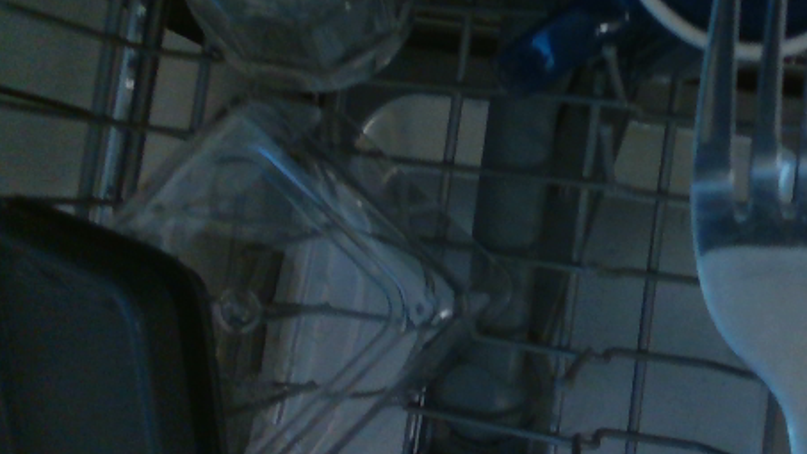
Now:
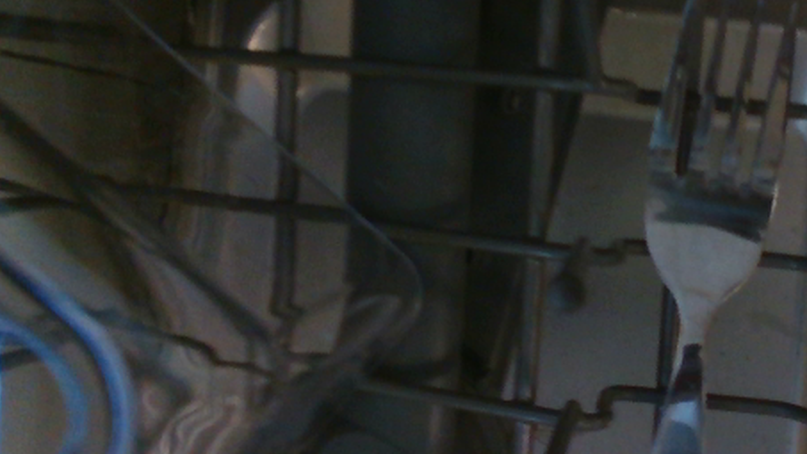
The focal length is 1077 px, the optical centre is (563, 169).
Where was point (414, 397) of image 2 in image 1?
[503, 345]
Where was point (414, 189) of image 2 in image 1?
[511, 235]
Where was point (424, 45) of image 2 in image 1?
[522, 161]
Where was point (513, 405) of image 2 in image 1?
[557, 349]
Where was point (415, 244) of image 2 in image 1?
[509, 264]
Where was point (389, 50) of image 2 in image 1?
[504, 162]
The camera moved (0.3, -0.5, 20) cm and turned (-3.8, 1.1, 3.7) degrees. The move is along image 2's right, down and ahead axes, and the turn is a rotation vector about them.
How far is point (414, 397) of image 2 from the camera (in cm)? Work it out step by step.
Match in image 1: (503, 345)
Lens distortion: small
Corrected for the turn = (503, 345) rotated by (3.8, -1.1, -3.7) degrees = (492, 277)
Shift in y = 277 - 397 = -120 px
Pixels from centre = 277 - 169 = 108 px
Depth = (focal length * move down - pixels from centre * move ahead) / shift = (1077 * (-0.5) - 108 * 20) / (-120) = (-538.5 - 2160) / (-120) = -2698.5 / (-120) = 22.5 cm
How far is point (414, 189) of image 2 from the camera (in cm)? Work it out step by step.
Match in image 1: (511, 235)
Lens distortion: small
Corrected for the turn = (511, 235) rotated by (3.8, -1.1, -3.7) degrees = (492, 167)
Shift in x = 492 - 414 = 78 px
Pixels from centre = 492 - 563 = -71 px
Depth = (focal length * move right - pixels from centre * move ahead) / shift = (1077 * 0.3 - (-71) * 20) / 78 = (323.1 - (-1420)) / 78 = 1743.1 / 78 = 22.3 cm
